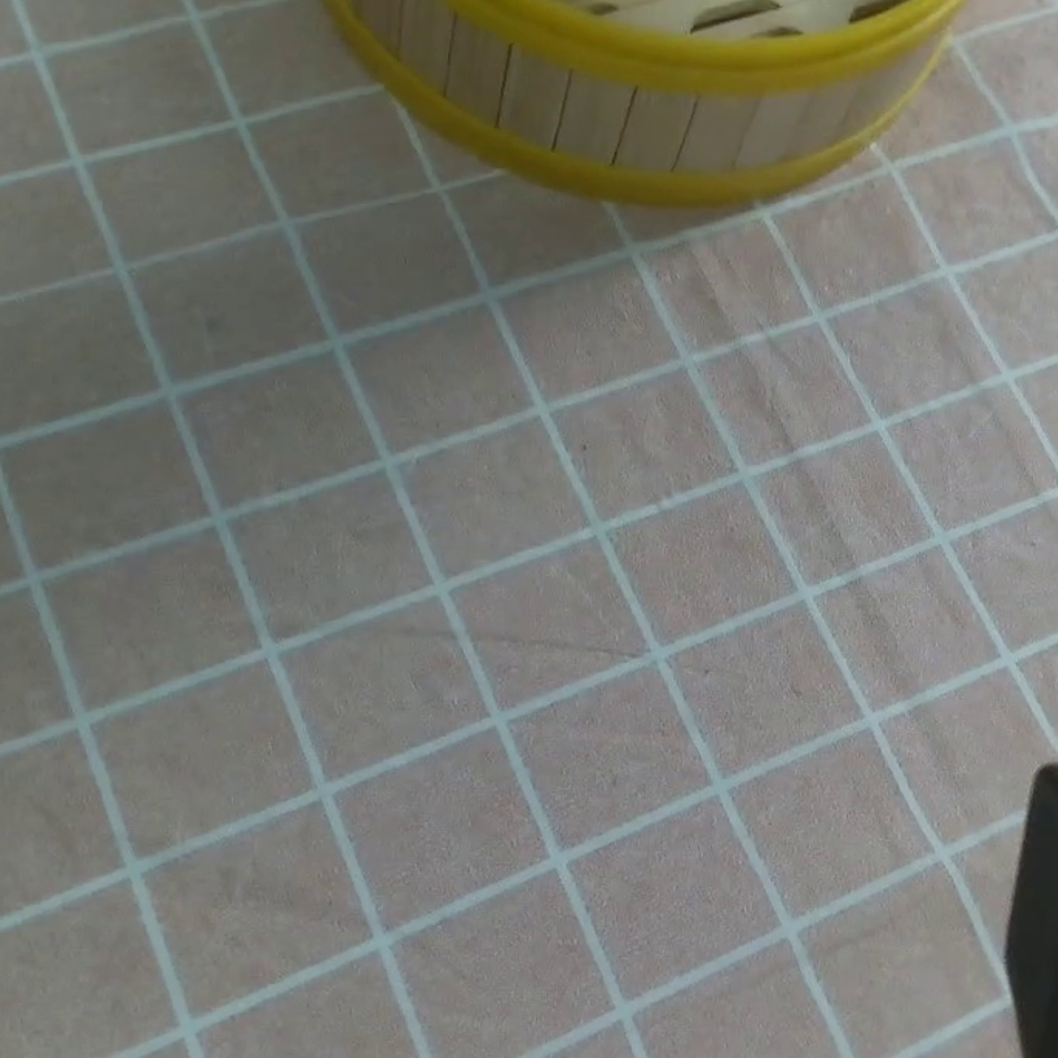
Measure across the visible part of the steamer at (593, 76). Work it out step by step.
Real size ≈ 17.3 cm
Endpoints: (373, 76), (929, 76)
Size in the image = 929 - 373 = 556 px
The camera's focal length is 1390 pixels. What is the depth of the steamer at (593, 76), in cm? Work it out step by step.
Depth = focal length * real size / size in the image = 1390 * 17.3 / 556 = 43.2 cm
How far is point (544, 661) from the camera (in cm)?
38.5
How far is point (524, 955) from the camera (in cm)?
35.4
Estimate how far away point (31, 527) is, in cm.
37.0
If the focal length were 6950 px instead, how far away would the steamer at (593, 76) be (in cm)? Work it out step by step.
Depth = focal length * real size / size in the image = 6950 * 17.3 / 556 = 216.2 cm
